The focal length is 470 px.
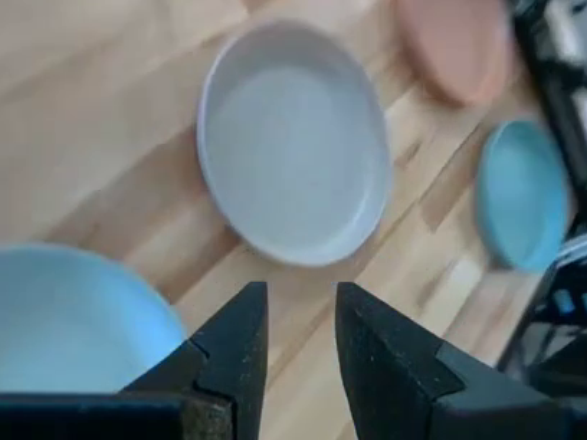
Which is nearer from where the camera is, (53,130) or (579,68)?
(53,130)

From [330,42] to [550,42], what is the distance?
15.20 inches

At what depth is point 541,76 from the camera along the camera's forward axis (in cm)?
62.8

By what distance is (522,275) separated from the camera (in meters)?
0.591

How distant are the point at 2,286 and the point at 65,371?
0.203ft

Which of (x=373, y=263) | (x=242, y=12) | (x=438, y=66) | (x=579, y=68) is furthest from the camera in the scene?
(x=579, y=68)

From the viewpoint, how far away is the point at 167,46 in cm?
30.9

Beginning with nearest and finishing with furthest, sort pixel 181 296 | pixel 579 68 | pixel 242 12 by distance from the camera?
pixel 181 296 < pixel 242 12 < pixel 579 68

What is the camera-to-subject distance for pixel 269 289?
1.144 ft

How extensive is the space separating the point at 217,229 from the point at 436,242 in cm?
25.4

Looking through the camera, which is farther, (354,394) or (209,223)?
(209,223)

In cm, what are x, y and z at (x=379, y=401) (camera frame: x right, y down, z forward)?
(1.4, 3.1, 8.0)

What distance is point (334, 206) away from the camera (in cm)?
39.3

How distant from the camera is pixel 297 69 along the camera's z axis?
0.379m

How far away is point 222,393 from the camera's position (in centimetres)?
5.8

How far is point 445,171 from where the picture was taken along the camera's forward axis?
50.2 cm

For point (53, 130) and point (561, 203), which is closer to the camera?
point (53, 130)

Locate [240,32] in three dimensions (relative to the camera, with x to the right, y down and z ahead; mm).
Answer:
(-40, -141, 348)

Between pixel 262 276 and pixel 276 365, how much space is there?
0.068 m

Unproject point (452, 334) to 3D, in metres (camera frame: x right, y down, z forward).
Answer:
(0.163, 0.118, 0.491)

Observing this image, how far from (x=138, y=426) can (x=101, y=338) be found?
261 mm

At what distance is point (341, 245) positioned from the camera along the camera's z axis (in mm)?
383

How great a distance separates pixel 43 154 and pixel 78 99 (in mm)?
40
